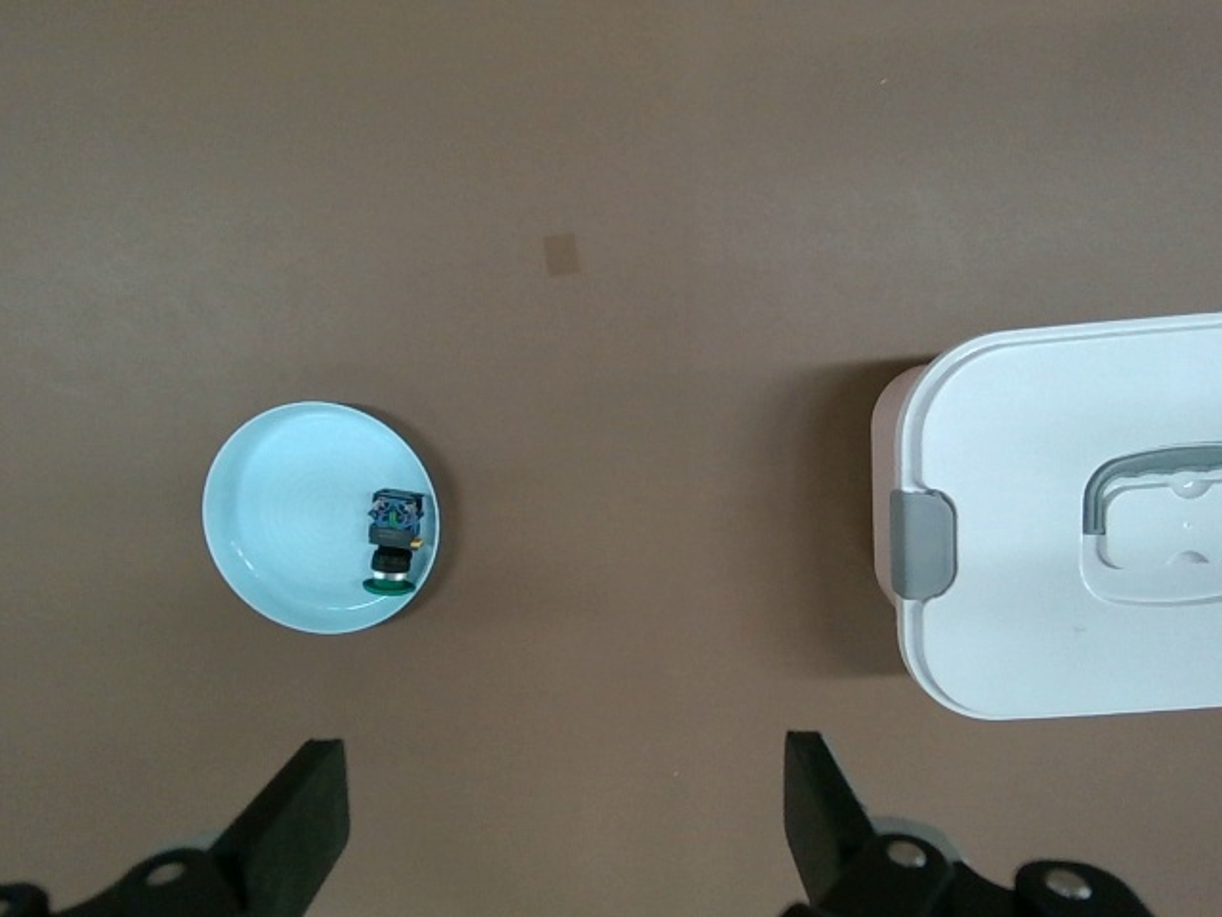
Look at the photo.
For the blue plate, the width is 0.18 m.
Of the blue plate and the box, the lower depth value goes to the box.
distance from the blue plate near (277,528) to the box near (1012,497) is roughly 0.53 m
